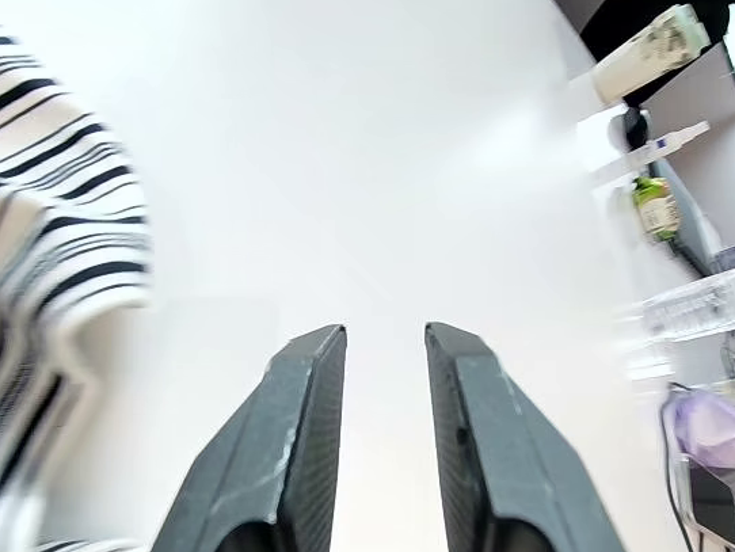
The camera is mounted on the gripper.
Depth of the spot at (259, 430) from the viewer?
=> 6.3 cm
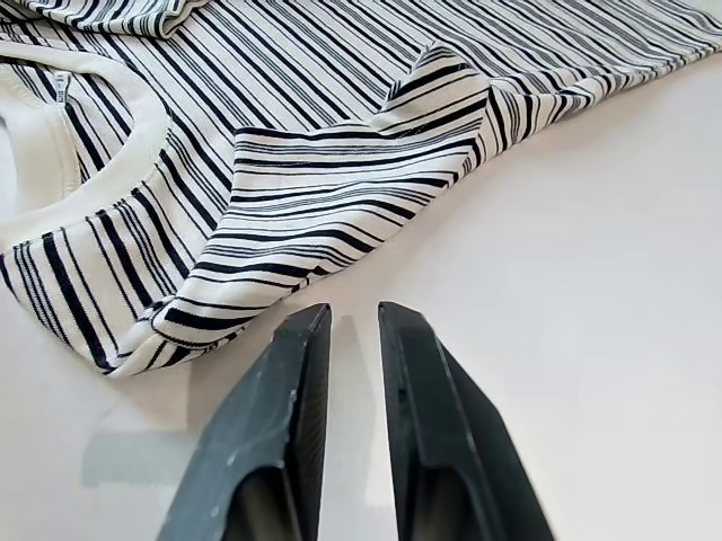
Depth of the spot at (52, 384) from the viewer?
=> 11.9 cm
